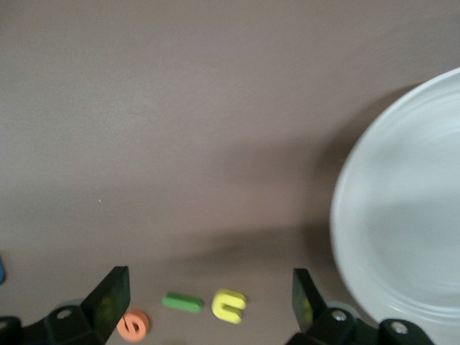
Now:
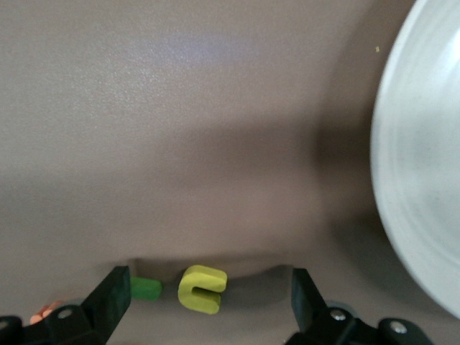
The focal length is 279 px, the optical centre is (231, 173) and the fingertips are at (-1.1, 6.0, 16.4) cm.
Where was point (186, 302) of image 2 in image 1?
[218, 314]
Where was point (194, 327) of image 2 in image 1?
[223, 332]
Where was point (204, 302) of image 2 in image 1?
[230, 315]
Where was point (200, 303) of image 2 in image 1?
[228, 316]
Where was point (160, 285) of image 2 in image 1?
[200, 302]
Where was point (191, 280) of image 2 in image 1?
[220, 299]
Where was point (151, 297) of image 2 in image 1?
[194, 310]
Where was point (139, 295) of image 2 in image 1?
[185, 308]
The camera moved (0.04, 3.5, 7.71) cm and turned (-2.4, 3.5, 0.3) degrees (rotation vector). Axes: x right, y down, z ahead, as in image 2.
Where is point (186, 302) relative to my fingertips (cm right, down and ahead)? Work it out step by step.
Same point in image 1: (218, 314)
Lens distortion: small
With the camera's turn undone = (218, 314) rotated by (2.4, -3.5, -0.3) degrees = (202, 300)
Parallax in x = 202 − 186 = 16 px
Pixels from centre = 202 − 231 = -29 px
Depth = (focal length × move right − pixels from centre × move ahead) / parallax = (279 × 0.04 − (-29) × 7.71) / 16 = (11.16 − (-223.59)) / 16 = 234.75 / 16 = 14.7 cm
Right of the camera = (x − centre x) × depth / focal length = (186 − 231) × 14.7 / 279 = -2.4 cm
Down from the camera = (y − centre y) × depth / focal length = (302 − 173) × 14.7 / 279 = 6.8 cm
Offset = (right, down, depth) − fingertips = (-2.4, 6.8, 14.7) − (-1.1, 6.0, 16.4) = (-1.3, 0.8, -1.7) cm
Between the fingers? yes
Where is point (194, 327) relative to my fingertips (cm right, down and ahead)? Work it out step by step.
Same point in image 1: (223, 332)
Lens distortion: small
With the camera's turn undone = (223, 332) rotated by (2.4, -3.5, -0.3) degrees = (207, 317)
Parallax in x = 207 − 194 = 13 px
Pixels from centre = 207 − 231 = -24 px
Depth = (focal length × move right − pixels from centre × move ahead) / parallax = (279 × 0.04 − (-24) × 7.71) / 13 = (11.16 − (-185.04)) / 13 = 196.2 / 13 = 15.1 cm
Right of the camera = (x − centre x) × depth / focal length = (194 − 231) × 15.1 / 279 = -2.0 cm
Down from the camera = (y − centre y) × depth / focal length = (327 − 173) × 15.1 / 279 = 8.3 cm
Offset = (right, down, depth) − fingertips = (-2.0, 8.3, 15.1) − (-1.1, 6.0, 16.4) = (-0.9, 2.3, -1.3) cm
Between the fingers? no
